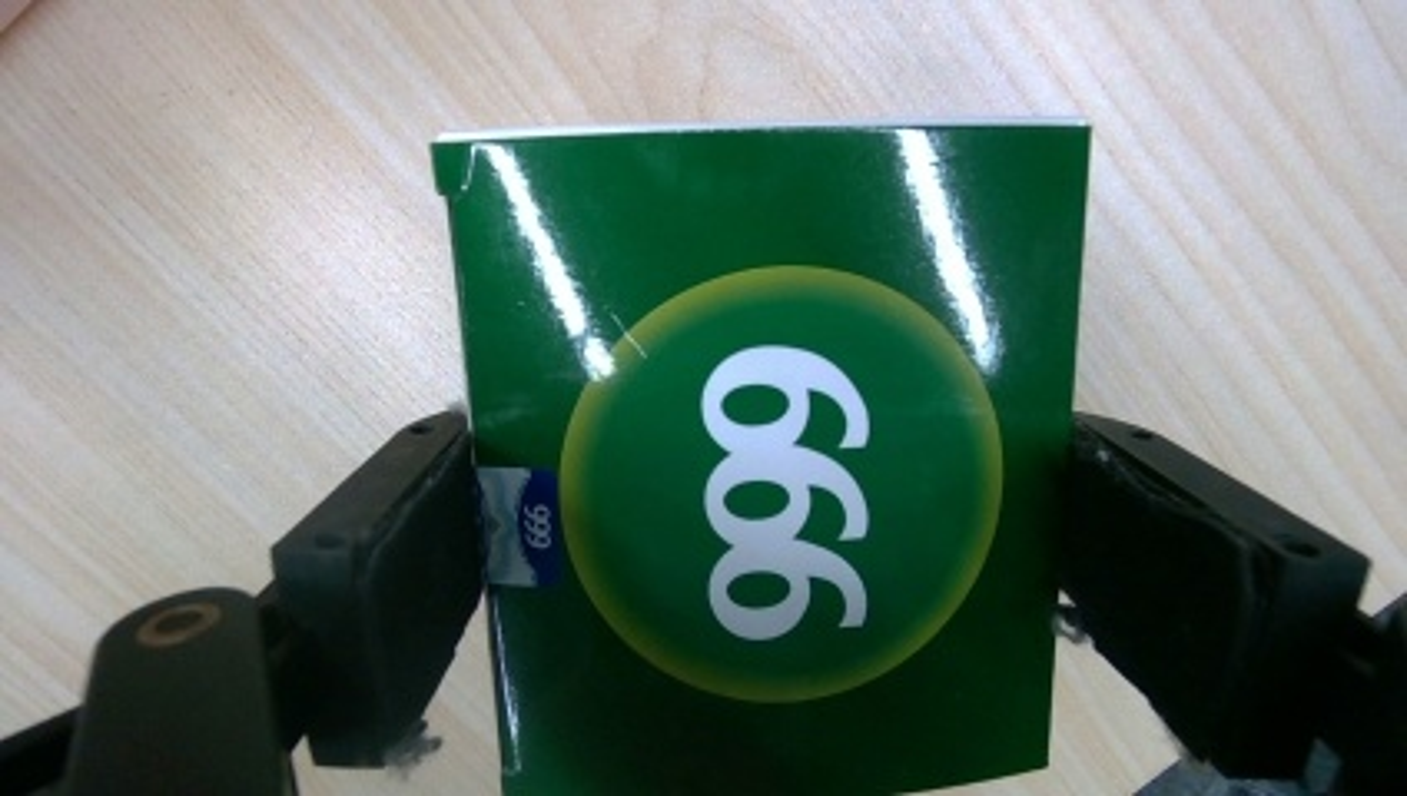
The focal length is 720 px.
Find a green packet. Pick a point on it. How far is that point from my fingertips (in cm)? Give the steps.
Where the fingertips would meet: at (759, 439), depth ≈ 11.2 cm
Green packet: at (768, 303), depth ≈ 7.8 cm
Forward = object depth - fingertip depth = 7.8 - 11.2 = -3.4 cm
Right of the fingertips ≈ -0.2 cm
Down from the fingertips ≈ -1.7 cm
Distance = √(forward² + right² + down²) = √((-3.4)² + (-0.2)² + (-1.7)²) = 3.8 cm
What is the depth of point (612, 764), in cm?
8.9
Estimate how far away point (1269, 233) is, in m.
0.163
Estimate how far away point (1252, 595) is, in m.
0.062
